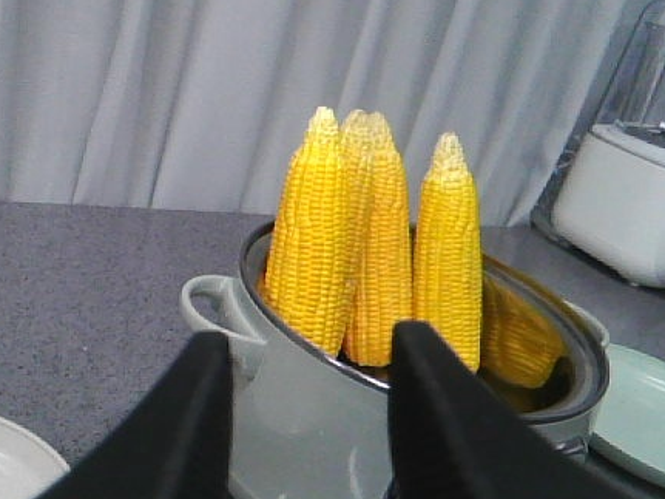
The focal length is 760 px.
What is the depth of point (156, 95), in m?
0.790
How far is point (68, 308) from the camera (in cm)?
61.1
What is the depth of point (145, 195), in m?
0.829
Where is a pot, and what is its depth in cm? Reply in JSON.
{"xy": [310, 461], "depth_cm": 40.3}
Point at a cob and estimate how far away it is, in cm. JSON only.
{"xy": [446, 234], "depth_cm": 53.6}
